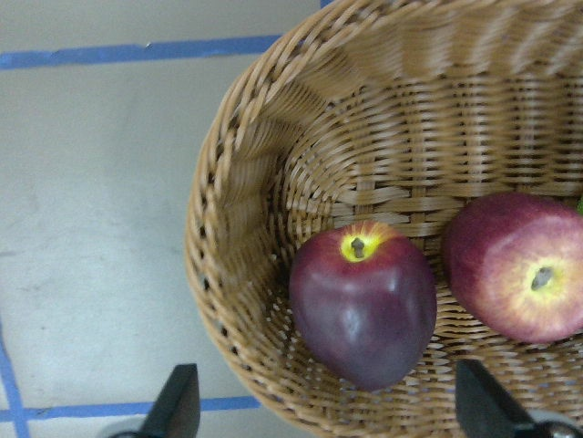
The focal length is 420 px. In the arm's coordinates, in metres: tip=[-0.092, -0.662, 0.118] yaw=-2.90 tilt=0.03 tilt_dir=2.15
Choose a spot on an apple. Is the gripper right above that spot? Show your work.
Apple: at (363, 297)
Spot straight below the gripper: (315, 316)
Error right in the image ≈ 0.023 m
Error up in the image ≈ 0.012 m
Image right, in the arm's axes = (cos(yaw), sin(yaw)) = (cos(-2.90), sin(-2.90)) = (-0.971, -0.239)
Image up, in the arm's axes = (-sin(yaw), cos(yaw)) = (0.239, -0.971)
Move = error right × image right + error up × image up = 0.023 × (-0.971, -0.239) + 0.012 × (0.239, -0.971) = (-0.019, -0.017) m
Goal = tip + move = (-0.092, -0.662) + (-0.019, -0.017) = (-0.111, -0.679) m
Distance to move = √((-0.019)² + (-0.017)²) = 0.025 m
Lined up (within 0.02 m)? 0.025 ≥ 0.02, so no
